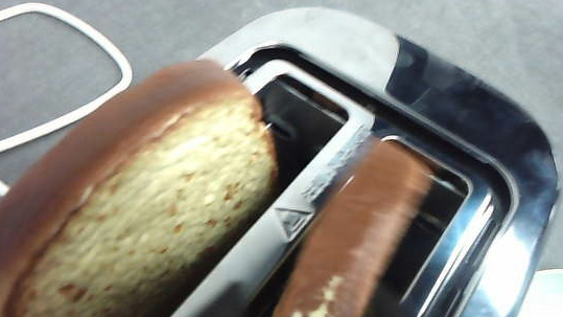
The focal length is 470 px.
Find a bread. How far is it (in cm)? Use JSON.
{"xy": [344, 242], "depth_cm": 10.9}
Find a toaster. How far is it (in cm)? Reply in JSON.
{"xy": [485, 136], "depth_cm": 18.7}
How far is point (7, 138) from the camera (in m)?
0.383
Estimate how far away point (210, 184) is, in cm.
15.6
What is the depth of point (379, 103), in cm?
19.2
